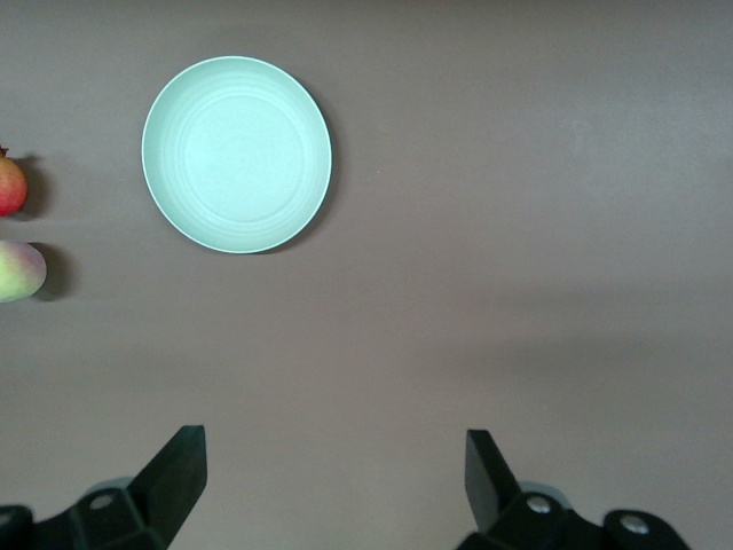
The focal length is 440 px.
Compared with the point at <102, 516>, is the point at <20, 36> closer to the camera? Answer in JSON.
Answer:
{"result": false}
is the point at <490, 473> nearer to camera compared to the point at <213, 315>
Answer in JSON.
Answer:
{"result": true}
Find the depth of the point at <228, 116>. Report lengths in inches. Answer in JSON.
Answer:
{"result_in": 21.0}
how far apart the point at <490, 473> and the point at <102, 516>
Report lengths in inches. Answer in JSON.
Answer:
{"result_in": 3.8}
